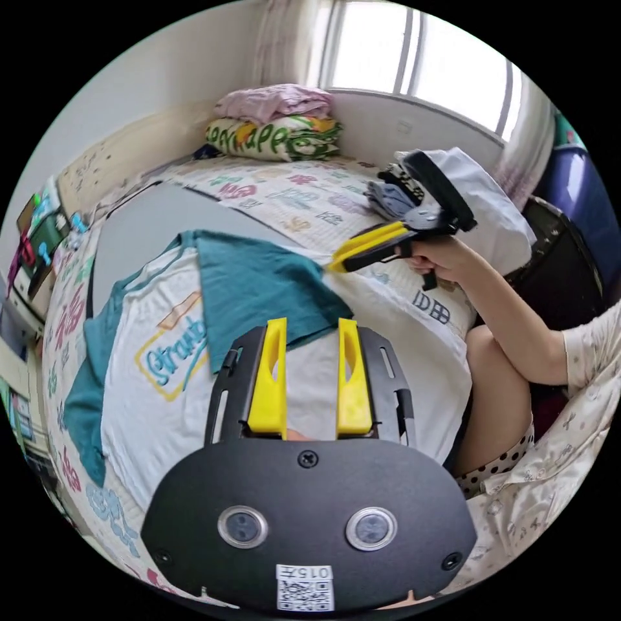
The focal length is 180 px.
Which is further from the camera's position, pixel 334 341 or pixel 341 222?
pixel 341 222

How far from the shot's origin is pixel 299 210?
2.206ft

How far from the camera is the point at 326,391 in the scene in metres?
0.311

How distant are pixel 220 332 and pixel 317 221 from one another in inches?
20.80

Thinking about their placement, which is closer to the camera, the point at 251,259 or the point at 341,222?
the point at 251,259

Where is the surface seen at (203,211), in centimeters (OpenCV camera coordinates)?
(-46.2, -44.6, 61.4)

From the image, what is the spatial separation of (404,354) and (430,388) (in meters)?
0.097

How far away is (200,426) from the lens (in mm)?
255

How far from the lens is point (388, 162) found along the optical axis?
1241 mm

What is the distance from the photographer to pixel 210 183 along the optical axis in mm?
865

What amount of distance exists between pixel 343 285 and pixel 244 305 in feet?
0.791

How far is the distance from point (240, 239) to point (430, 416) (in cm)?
65.9

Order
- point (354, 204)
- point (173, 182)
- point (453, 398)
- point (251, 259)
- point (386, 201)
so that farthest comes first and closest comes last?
point (173, 182) → point (354, 204) → point (386, 201) → point (251, 259) → point (453, 398)

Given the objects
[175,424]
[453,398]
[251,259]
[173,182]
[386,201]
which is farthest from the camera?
[173,182]

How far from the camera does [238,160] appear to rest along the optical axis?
4.124 ft

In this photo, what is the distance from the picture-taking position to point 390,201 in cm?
61.5

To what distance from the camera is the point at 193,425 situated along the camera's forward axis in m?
0.253

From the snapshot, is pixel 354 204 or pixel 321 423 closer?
pixel 321 423

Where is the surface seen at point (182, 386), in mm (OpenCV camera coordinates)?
(-254, 136, 288)

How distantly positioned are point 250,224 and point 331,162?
1.399 meters

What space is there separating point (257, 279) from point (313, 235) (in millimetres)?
271

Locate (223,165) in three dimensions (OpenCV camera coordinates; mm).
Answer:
(-784, -1332, 1154)

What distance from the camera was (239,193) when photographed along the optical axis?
0.755 m
